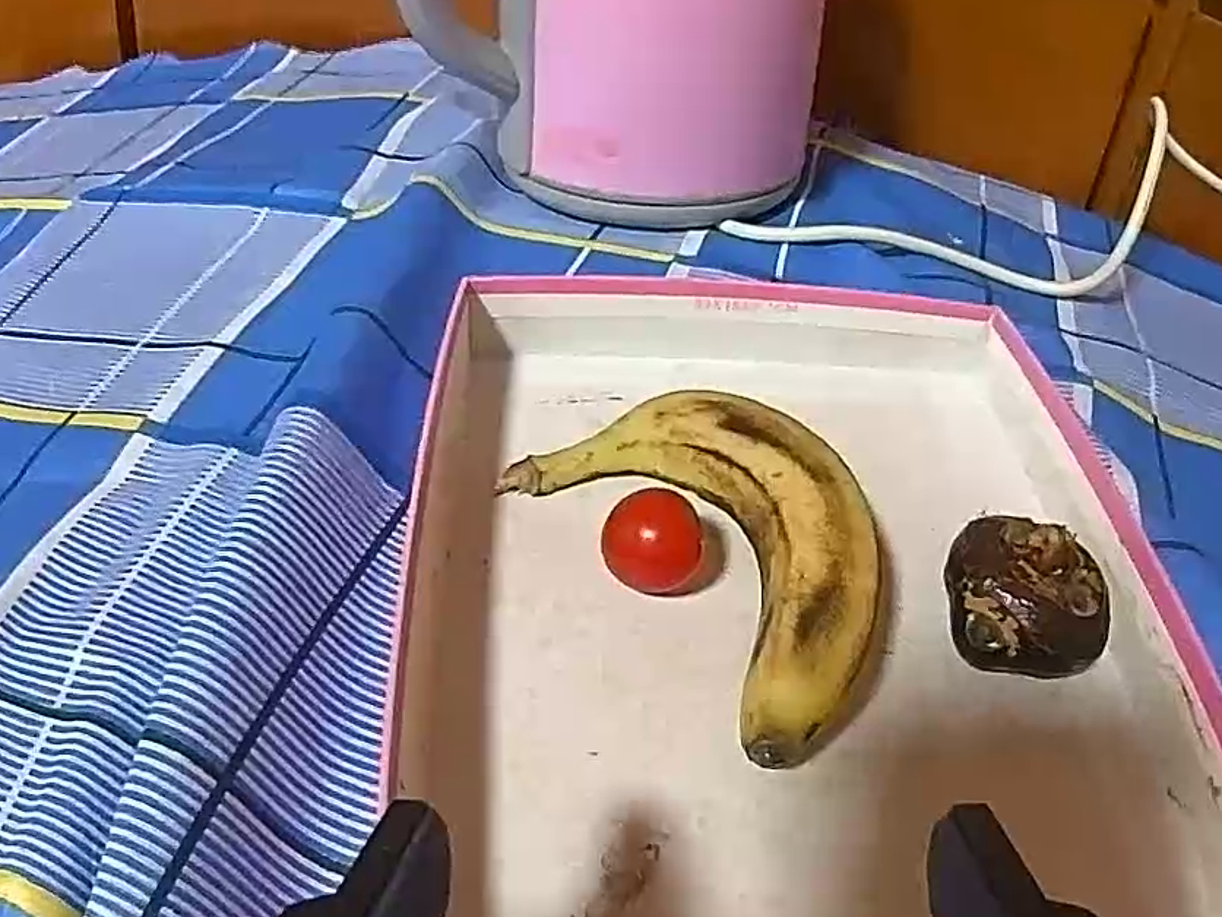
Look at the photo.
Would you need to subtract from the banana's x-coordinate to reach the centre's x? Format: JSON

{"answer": "yes"}

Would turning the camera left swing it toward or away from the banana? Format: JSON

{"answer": "away from"}

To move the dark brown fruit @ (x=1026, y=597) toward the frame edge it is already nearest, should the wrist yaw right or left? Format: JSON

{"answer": "left"}

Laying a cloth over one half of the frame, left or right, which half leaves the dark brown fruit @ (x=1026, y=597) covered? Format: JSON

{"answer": "right"}

